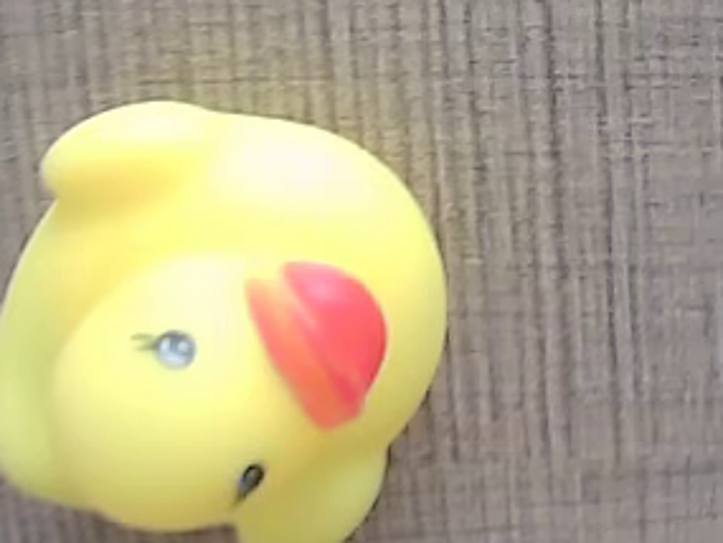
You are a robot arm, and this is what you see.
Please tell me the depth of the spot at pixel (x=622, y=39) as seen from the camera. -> Roughly 114 mm.
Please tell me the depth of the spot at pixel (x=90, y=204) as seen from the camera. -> Roughly 110 mm.
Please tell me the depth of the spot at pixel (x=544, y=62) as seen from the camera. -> Roughly 116 mm.
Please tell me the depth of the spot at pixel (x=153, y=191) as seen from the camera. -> Roughly 109 mm.
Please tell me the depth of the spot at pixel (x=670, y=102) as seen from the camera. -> Roughly 115 mm.
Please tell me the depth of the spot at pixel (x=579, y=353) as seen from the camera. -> Roughly 124 mm.
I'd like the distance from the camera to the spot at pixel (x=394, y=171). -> Roughly 121 mm.
